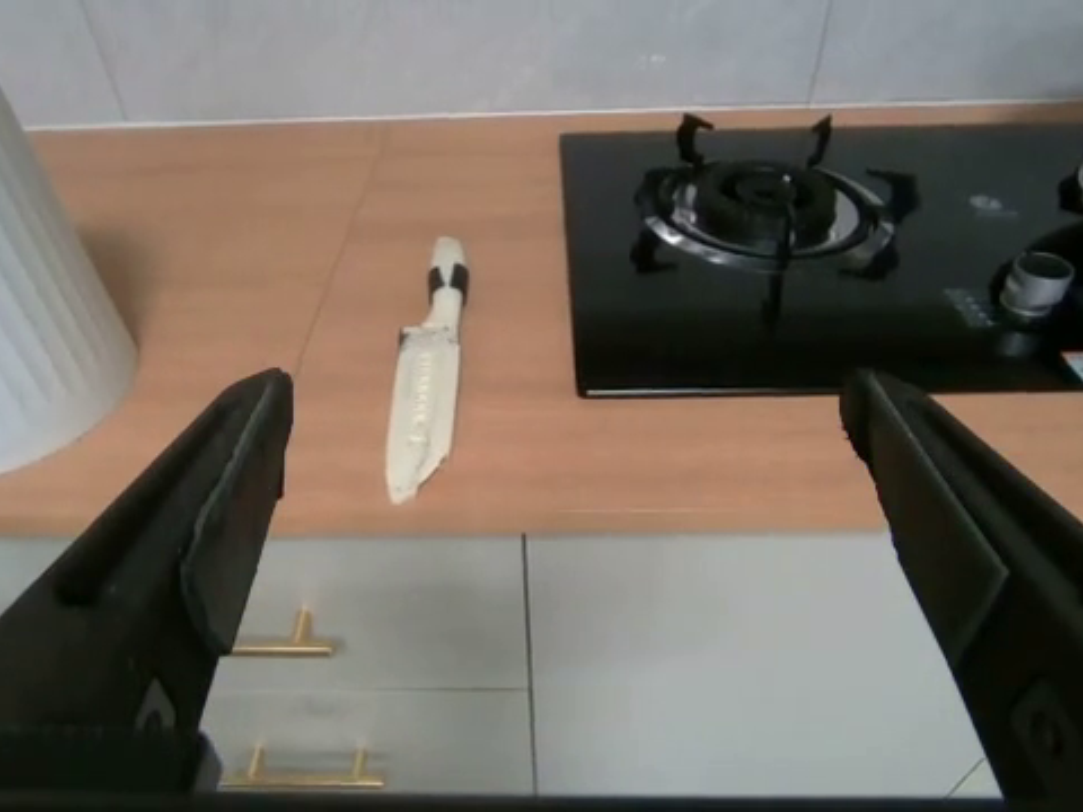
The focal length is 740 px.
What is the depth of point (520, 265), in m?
0.517
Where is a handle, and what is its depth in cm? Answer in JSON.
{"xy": [447, 280], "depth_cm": 48.5}
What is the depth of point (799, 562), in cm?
41.8
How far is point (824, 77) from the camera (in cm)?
79.9
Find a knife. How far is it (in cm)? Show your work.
Location: (427, 364)
Opposite edges: (398, 368), (459, 375)
Span in the image = sqrt((459 - 398)**2 + (375 - 368)**2) = 61 px
Physical span ~ 3.5 cm
Distance = focal length * physical span / span in the image = 740 * 3.5 / 61 = 42.5 cm
